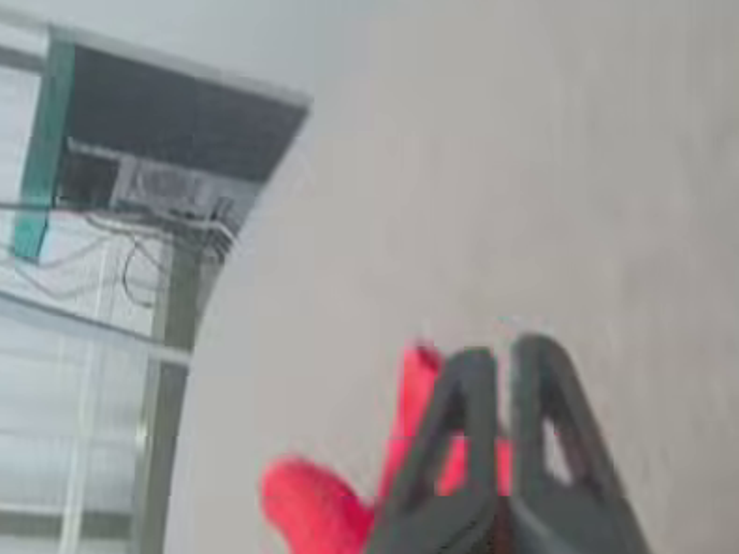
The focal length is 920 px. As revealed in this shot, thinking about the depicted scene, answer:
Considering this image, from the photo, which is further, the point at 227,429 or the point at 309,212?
the point at 227,429

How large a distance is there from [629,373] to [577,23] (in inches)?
3.62

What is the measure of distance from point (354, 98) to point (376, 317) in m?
0.126

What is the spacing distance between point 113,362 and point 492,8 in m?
2.787

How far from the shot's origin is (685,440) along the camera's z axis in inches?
6.16

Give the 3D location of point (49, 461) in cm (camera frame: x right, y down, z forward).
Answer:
(-90.2, 52.6, 274.9)

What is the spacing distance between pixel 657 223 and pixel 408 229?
13.2cm

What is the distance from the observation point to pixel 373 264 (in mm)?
324

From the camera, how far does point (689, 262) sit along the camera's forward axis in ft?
0.536

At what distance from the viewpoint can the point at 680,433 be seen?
0.158 m

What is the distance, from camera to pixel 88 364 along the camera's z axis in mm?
2881

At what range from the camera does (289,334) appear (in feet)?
1.361

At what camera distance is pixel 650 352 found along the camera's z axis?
17.0cm

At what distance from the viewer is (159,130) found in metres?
1.729

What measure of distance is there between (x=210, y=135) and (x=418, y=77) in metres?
1.485

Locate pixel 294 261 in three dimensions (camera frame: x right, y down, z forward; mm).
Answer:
(-34, -7, 431)

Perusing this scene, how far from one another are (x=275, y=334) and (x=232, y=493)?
82 millimetres

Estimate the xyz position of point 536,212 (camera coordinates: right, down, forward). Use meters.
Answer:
(0.040, -0.016, 0.221)

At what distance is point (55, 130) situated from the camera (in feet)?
5.362
